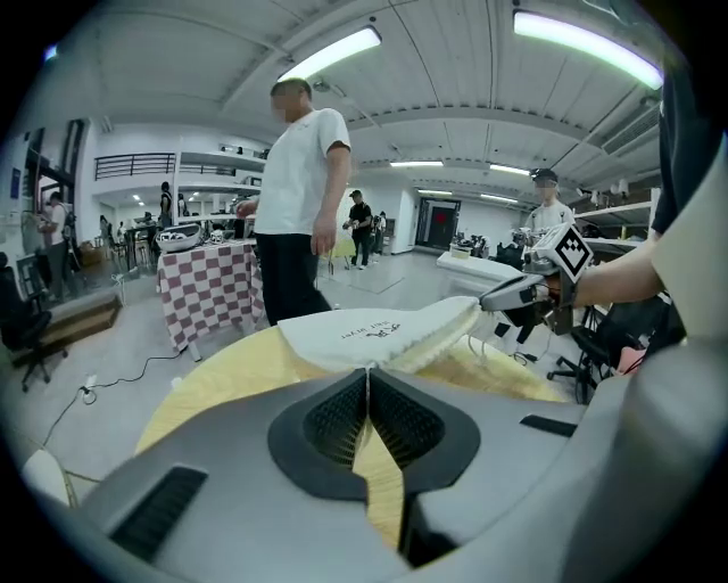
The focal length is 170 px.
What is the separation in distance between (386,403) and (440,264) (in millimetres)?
953

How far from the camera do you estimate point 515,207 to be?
4.433m

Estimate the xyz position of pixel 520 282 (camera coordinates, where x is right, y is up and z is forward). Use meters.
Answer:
(0.236, 0.006, 0.209)

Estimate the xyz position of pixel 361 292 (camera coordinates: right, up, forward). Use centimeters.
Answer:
(-5.5, -7.7, 258.7)

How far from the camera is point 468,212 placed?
523.1cm

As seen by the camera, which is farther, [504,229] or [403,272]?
[504,229]

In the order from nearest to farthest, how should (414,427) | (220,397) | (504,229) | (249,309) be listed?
(414,427) < (220,397) < (249,309) < (504,229)

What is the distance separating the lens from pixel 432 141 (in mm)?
2887

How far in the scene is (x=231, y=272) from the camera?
40.50 inches

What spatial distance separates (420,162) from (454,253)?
3.370 metres

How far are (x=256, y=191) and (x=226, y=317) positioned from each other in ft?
7.521

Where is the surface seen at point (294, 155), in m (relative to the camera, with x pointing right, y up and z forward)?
(-0.338, 0.629, 0.671)

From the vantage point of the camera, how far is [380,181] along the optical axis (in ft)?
17.452

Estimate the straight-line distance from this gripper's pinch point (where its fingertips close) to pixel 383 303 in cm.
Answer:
218.7

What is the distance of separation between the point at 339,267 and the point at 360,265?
1.788 ft

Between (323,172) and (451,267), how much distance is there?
821 mm

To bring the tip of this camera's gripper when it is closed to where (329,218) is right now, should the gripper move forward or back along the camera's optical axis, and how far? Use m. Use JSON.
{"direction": "forward", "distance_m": 0.527}

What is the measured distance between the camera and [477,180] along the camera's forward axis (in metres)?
4.291

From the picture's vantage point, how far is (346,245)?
331.2 centimetres

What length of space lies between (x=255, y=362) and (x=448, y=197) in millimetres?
6744

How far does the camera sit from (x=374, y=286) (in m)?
2.850

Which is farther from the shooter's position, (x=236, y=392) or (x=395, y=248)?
(x=395, y=248)

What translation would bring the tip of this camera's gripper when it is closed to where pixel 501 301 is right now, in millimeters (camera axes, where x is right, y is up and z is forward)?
(196, 32, 108)

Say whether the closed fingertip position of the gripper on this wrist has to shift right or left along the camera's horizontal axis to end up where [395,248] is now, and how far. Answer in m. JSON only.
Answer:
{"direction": "right", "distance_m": 1.042}

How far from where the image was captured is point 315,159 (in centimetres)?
68.9

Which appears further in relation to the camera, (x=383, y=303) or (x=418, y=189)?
(x=418, y=189)

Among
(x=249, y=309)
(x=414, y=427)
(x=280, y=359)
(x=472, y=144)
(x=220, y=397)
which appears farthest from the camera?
(x=472, y=144)
